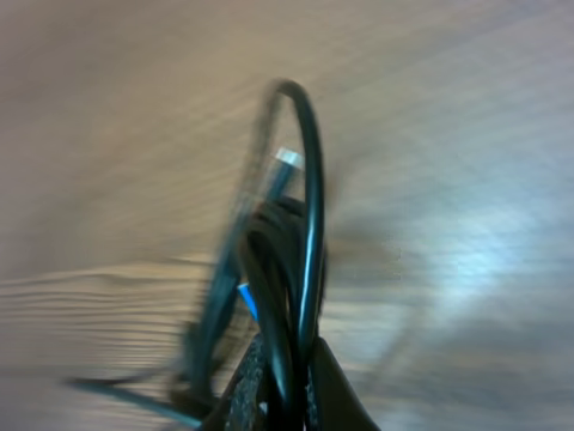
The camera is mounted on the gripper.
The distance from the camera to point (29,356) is 32 centimeters.
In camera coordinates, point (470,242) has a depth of 19 centimeters.
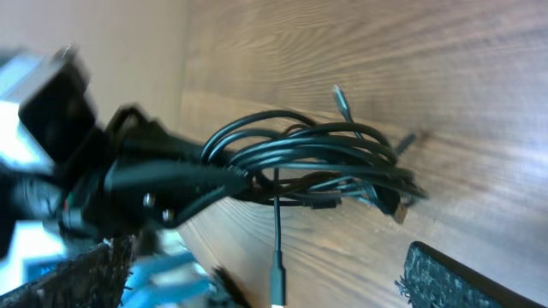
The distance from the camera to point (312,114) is 40 centimeters.
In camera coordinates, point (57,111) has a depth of 14 centimeters.
